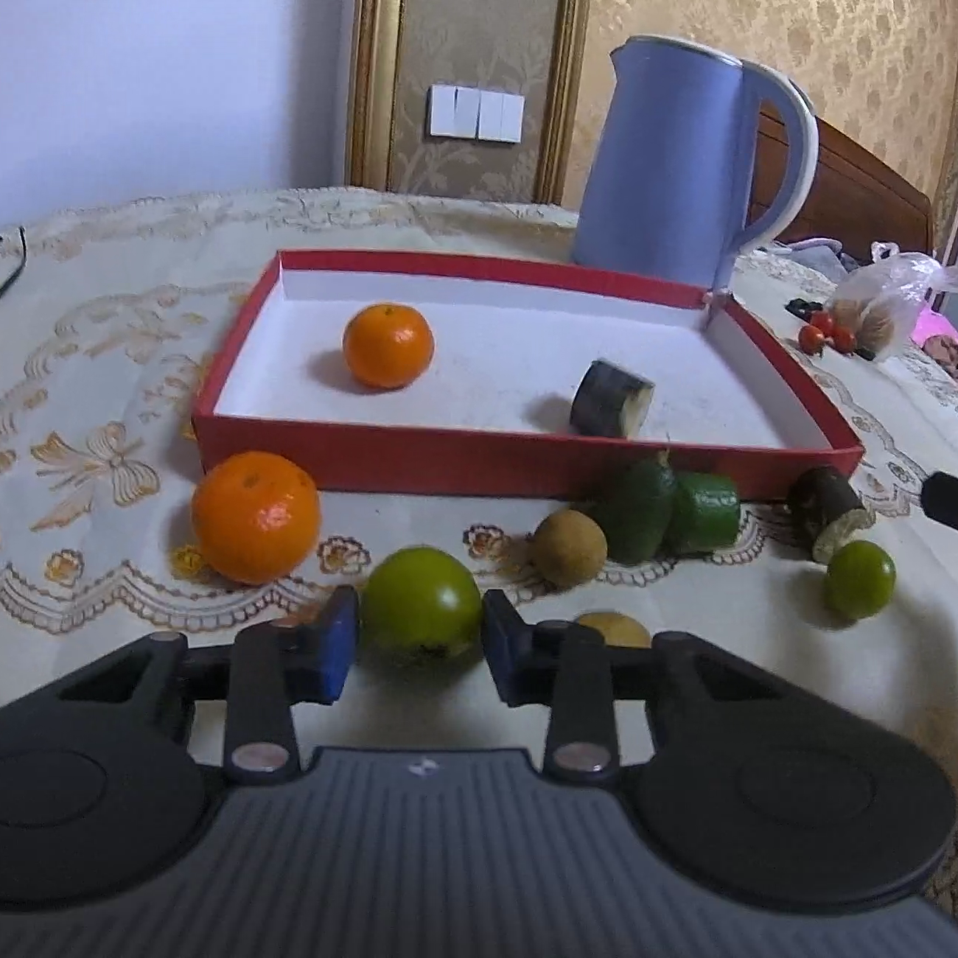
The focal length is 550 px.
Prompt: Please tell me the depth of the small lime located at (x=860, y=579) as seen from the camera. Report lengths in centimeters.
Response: The small lime located at (x=860, y=579) sits about 16.6 cm away.

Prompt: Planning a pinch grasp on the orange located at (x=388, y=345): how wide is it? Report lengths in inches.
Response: That'd be about 1.7 in.

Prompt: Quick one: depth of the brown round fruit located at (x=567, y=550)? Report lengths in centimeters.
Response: Somewhere near 17.4 cm.

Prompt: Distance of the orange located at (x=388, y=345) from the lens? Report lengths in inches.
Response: Close to 9.7 in.

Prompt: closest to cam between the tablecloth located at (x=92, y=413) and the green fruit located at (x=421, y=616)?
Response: The closer one is the green fruit.

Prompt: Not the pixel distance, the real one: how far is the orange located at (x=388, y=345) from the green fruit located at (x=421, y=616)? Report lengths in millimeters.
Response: ~141 mm

